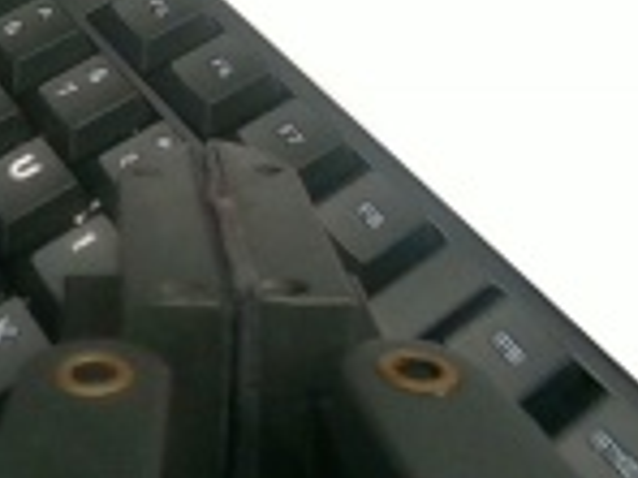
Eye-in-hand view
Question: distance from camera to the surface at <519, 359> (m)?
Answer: About 0.144 m

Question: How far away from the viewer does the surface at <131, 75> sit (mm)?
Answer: About 165 mm

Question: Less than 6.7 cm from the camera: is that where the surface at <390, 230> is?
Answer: No

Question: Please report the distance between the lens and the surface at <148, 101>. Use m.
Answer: About 0.161 m

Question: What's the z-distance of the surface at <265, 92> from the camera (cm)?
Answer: About 16.7 cm

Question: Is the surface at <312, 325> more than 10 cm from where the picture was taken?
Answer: No

